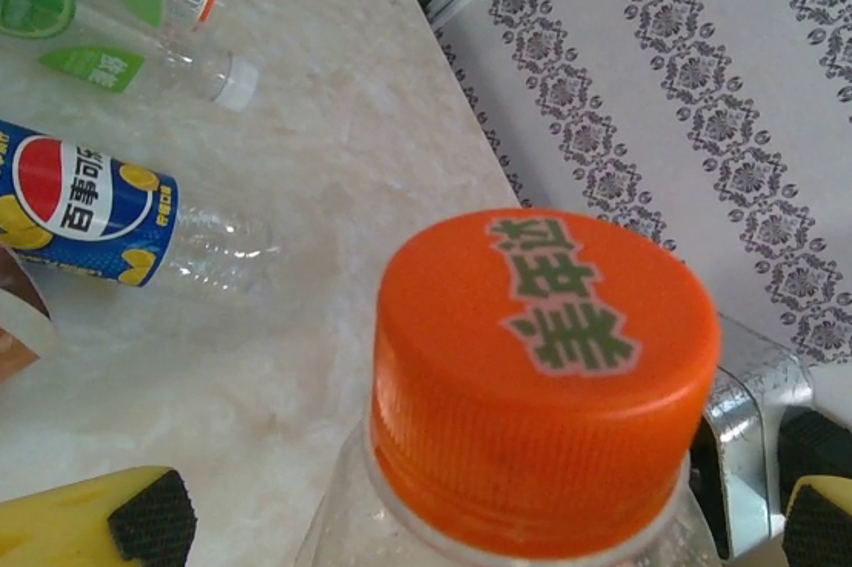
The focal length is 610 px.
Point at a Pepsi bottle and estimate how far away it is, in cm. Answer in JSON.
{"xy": [93, 208], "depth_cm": 25.8}
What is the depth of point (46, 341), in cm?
23.2
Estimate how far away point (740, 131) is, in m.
0.599
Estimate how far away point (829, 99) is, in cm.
55.3
